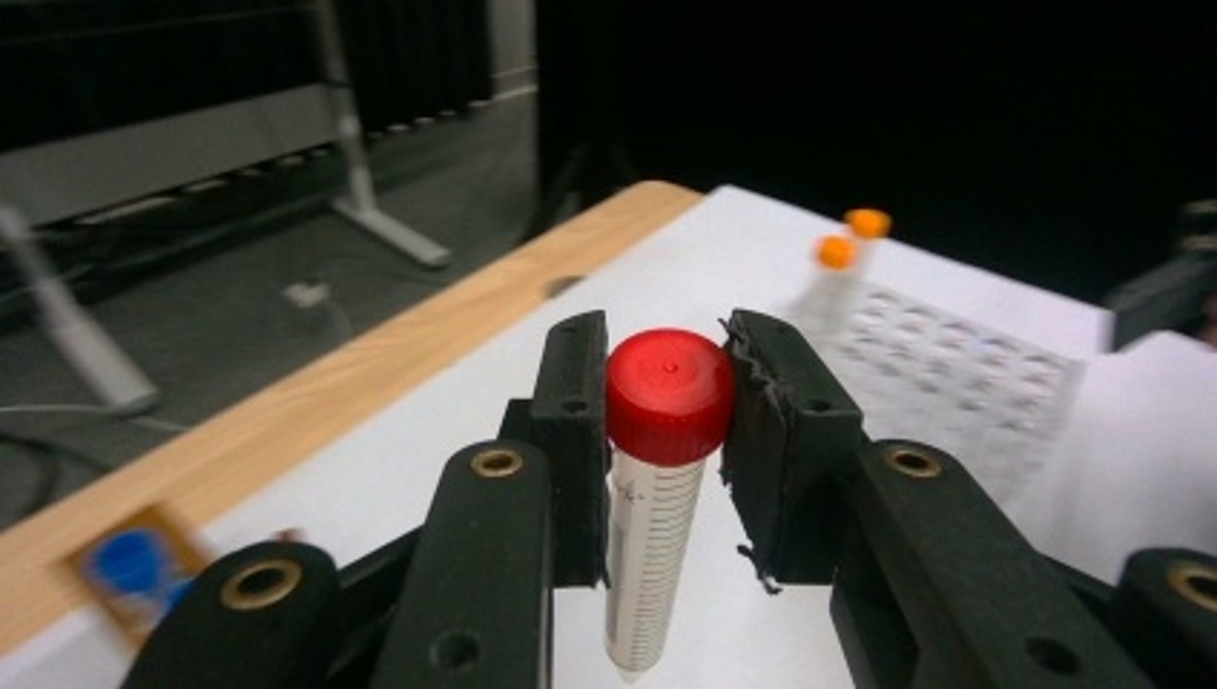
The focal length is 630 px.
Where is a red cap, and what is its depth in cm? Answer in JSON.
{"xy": [670, 386], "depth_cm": 9.4}
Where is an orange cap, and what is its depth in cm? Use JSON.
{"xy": [868, 222], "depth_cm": 38.1}
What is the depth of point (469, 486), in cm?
6.6
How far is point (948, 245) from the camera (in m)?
1.049
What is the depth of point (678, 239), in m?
0.593
